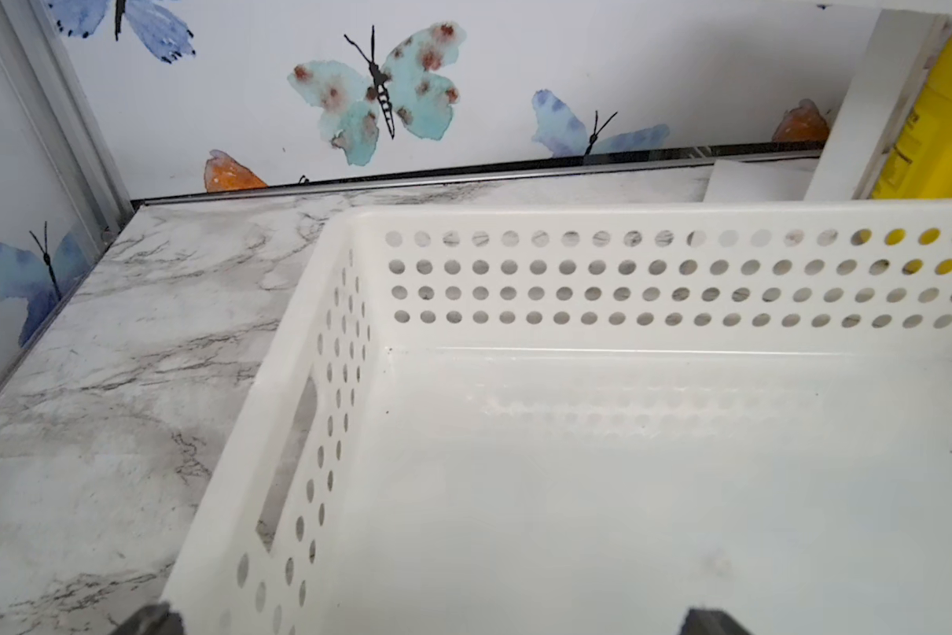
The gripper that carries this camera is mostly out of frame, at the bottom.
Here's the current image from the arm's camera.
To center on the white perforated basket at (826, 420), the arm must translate right.
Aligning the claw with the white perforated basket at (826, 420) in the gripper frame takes 18.8 cm right and 5.9 cm down.
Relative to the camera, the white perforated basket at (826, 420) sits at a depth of 24.9 cm.
